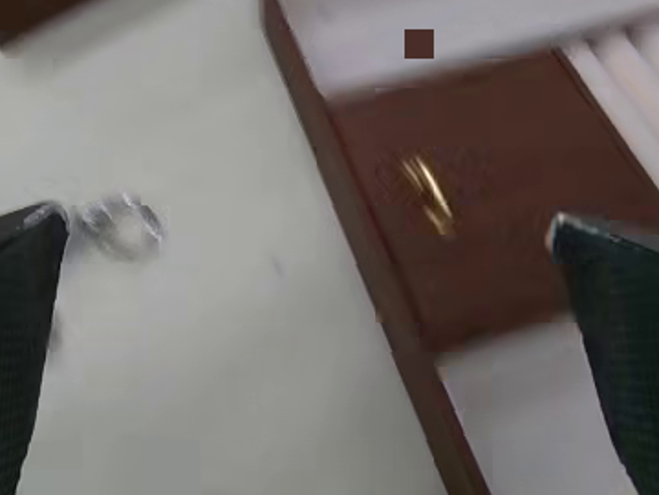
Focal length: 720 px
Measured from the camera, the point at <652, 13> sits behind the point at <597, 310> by 0.145 meters.
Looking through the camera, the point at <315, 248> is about 0.225 meters away.
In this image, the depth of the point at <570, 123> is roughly 0.217 meters.
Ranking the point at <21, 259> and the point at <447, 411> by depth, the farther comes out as the point at <447, 411>.
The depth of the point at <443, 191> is 0.203 meters.
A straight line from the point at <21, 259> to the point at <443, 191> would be 0.142 meters long.
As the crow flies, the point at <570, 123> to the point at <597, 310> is 0.134 meters.
